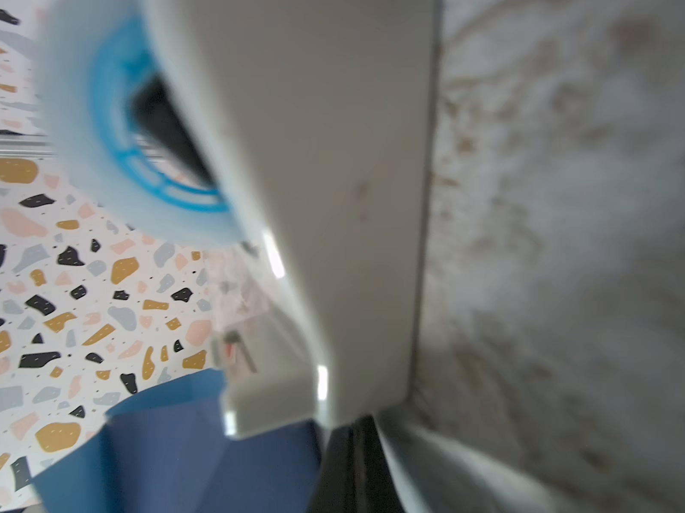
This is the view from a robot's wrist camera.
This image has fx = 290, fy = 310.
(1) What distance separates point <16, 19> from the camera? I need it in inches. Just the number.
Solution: 14.2
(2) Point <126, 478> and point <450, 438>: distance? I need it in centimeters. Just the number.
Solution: 13.7
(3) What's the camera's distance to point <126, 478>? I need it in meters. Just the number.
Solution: 0.125
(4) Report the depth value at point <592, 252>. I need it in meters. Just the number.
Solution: 0.039
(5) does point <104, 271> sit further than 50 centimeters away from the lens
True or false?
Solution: True.
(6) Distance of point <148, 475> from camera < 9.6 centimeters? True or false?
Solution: False.
